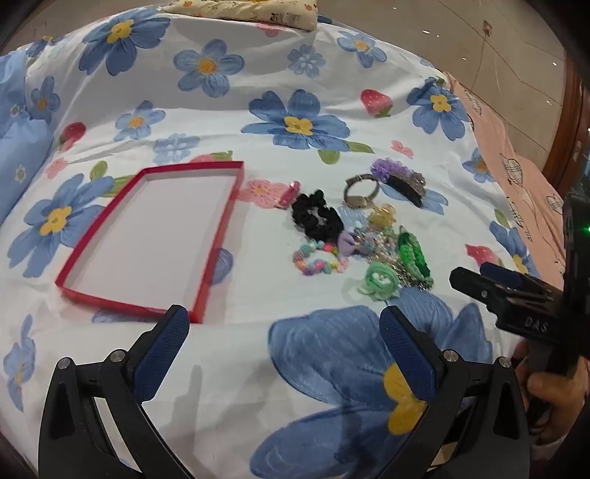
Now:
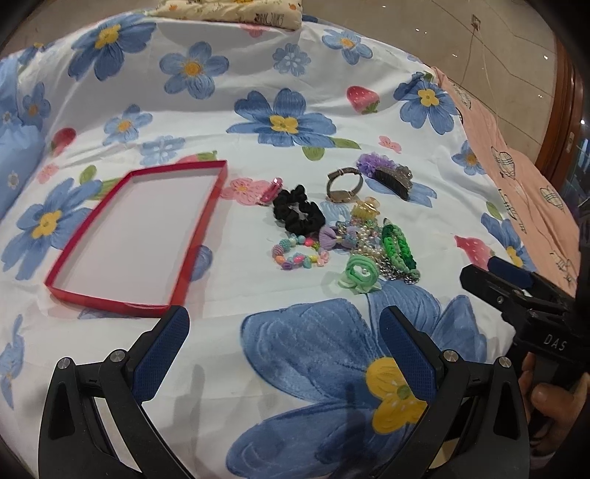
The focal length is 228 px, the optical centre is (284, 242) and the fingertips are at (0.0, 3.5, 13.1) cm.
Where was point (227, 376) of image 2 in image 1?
[254, 381]
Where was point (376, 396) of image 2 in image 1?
[393, 399]
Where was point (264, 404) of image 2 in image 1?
[290, 408]
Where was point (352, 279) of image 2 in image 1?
[372, 286]
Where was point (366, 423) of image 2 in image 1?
[383, 425]
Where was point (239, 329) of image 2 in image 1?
[267, 336]
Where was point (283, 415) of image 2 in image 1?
[307, 418]
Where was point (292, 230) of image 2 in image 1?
[312, 235]
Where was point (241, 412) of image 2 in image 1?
[267, 416]
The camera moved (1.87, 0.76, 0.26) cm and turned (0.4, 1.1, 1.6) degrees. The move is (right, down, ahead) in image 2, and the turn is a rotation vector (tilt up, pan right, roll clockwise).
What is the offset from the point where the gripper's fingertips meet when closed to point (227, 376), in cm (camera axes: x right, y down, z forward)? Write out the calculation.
Same point in image 1: (254, 381)
Lens distortion: too large to triangulate
Estimated depth ≈ 14.1 cm
Right of the camera ≈ -4.1 cm
Down from the camera ≈ 9.7 cm
Offset = (right, down, depth) − fingertips = (-4.1, 9.7, 14.1) − (0.0, 3.5, 13.1) = (-4.1, 6.2, 1.0) cm
Between the fingers? no
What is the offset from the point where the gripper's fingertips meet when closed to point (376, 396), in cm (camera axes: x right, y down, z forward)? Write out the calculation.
Same point in image 1: (393, 399)
Lens distortion: too large to triangulate
Estimated depth ≈ 13.9 cm
Right of the camera ≈ 7.2 cm
Down from the camera ≈ 12.2 cm
Offset = (right, down, depth) − fingertips = (7.2, 12.2, 13.9) − (0.0, 3.5, 13.1) = (7.2, 8.7, 0.8) cm
Between the fingers? no
